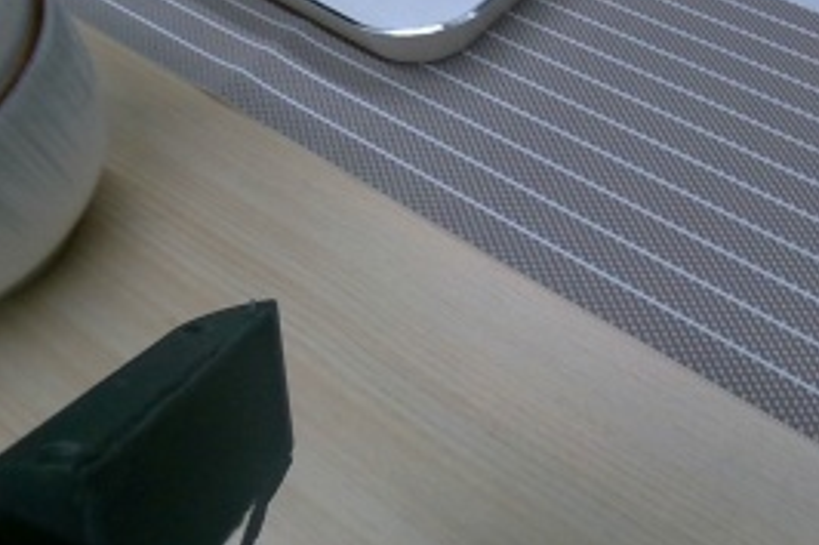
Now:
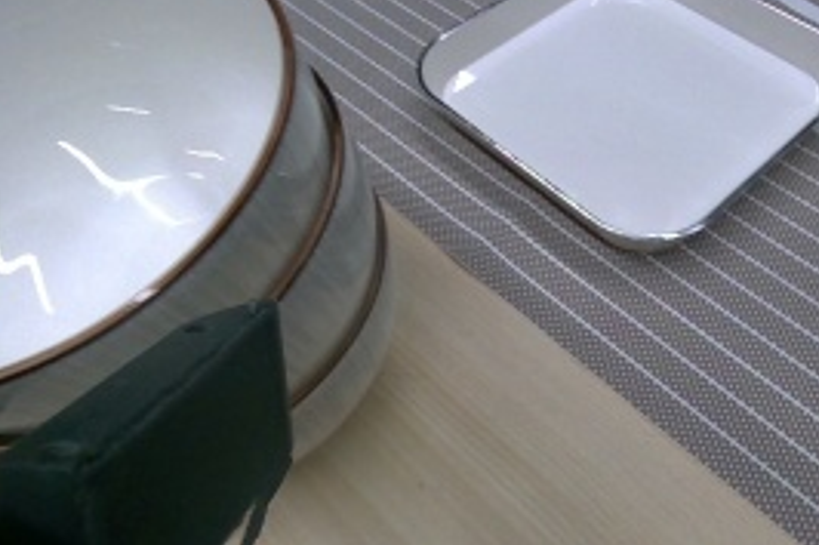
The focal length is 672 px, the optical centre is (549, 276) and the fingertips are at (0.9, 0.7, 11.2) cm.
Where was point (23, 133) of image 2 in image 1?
out of view
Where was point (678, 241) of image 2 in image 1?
[458, 45]
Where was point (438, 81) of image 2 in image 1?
out of view
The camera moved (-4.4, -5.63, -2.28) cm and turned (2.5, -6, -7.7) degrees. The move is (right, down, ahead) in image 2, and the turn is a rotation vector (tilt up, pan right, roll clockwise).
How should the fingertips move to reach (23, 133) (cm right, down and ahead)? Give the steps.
Match in image 1: out of view, so can't triangulate
Estimated depth: about 15.4 cm
Right of the camera = (x - centre x) * depth / focal length = (23 - 549) * 15.4 / 672 = -12.1 cm
Down from the camera = (y - centre y) * depth / focal length = (133 - 276) * 15.4 / 672 = -3.3 cm
From the fingertips = (right, down, depth) - fingertips = (-12.1, -3.3, 15.4) - (0.9, 0.7, 11.2) = (-13.0, -4.0, 4.2) cm
Between the fingers? no
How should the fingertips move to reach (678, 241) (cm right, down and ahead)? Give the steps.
Match in image 1: (458, 45)
Lens distortion: small
Without the rotation = (458, 45) rotated by (-2.5, 6, 7.7) degrees = (559, 73)
Shift in y = 73 - 241 = -168 px
Pixels from centre = 73 - 276 = -203 px
Depth = (focal length * move down - pixels from centre * move ahead) / shift = (672 * (-5.63) - (-203) * (-2.28)) / (-168) = (-3783.36 - 462.84) / (-168) = -4246.2 / (-168) = 25.3 cm
Right of the camera = (x - centre x) * depth / focal length = (678 - 549) * 25.3 / 672 = 4.9 cm
Down from the camera = (y - centre y) * depth / focal length = (241 - 276) * 25.3 / 672 = -1.3 cm
From the fingertips = (right, down, depth) - fingertips = (4.9, -1.3, 25.3) - (0.9, 0.7, 11.2) = (4.0, -2.0, 14.1) cm
Between the fingers? no
